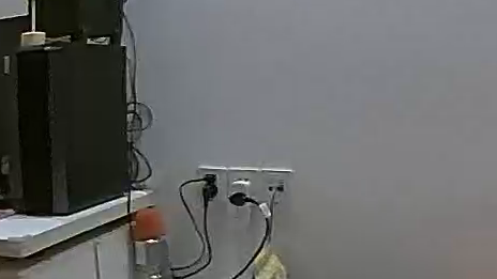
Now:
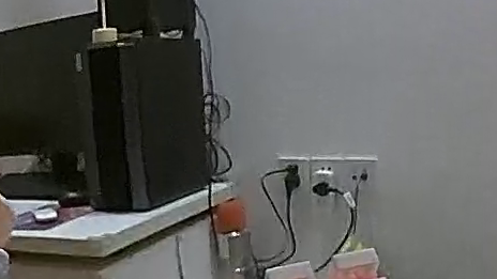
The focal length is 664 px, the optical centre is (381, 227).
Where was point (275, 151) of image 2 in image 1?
[194, 160]
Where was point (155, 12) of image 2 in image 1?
[84, 18]
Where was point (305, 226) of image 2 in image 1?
[221, 235]
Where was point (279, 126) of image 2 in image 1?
[199, 135]
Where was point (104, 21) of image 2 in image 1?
[33, 25]
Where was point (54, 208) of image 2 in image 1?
out of view
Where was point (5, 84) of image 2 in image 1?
out of view
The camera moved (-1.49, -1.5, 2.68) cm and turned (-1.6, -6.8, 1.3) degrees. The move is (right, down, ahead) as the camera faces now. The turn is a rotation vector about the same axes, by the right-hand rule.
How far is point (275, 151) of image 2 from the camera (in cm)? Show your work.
In image 1: (194, 160)
Lens distortion: too large to triangulate
Estimated depth ≈ 156.9 cm
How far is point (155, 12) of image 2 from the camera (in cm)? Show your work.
In image 1: (84, 18)
Lens distortion: too large to triangulate
Estimated depth ≈ 130.6 cm
